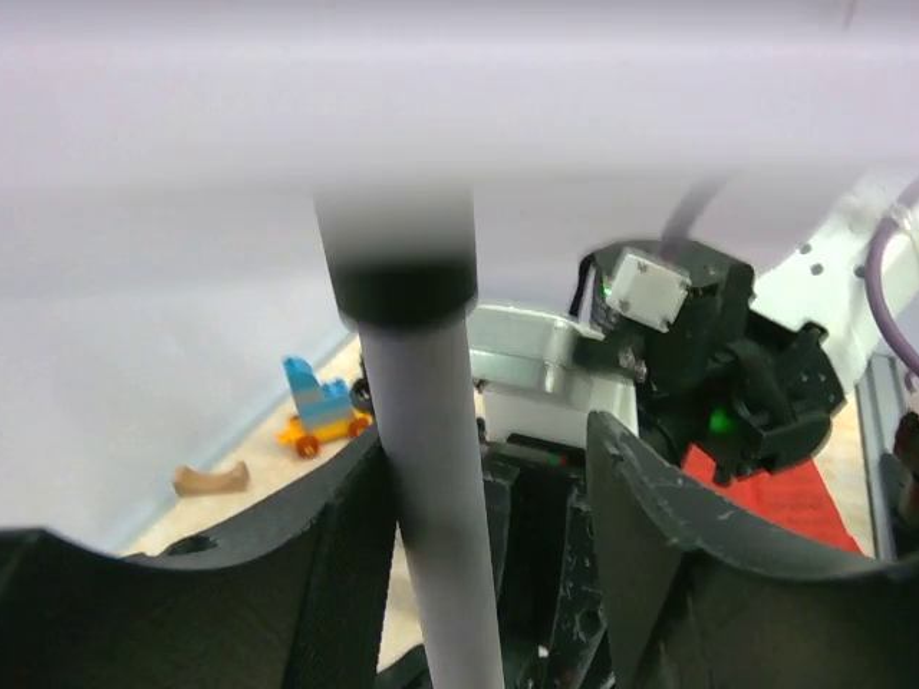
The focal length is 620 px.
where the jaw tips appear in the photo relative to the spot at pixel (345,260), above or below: below
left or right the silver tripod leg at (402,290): left
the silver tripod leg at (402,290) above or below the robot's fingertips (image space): above
